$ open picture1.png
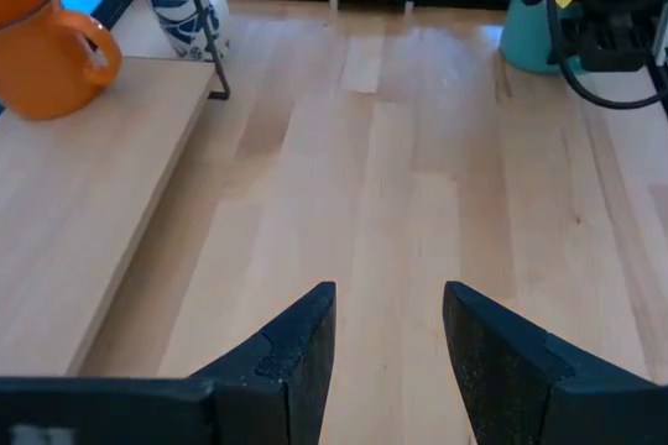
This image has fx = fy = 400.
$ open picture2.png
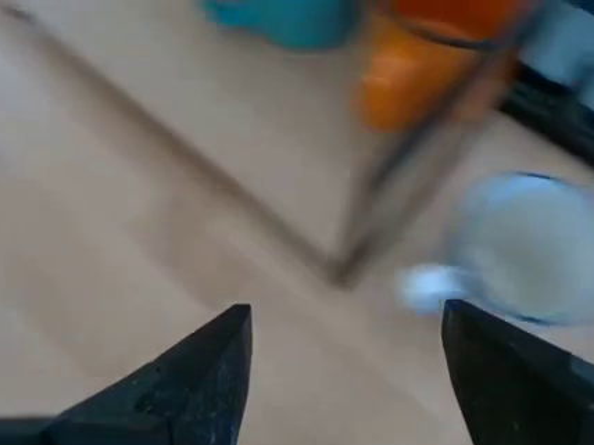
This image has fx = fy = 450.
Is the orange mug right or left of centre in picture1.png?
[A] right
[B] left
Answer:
B
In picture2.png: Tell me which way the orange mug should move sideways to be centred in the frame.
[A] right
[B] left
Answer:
B
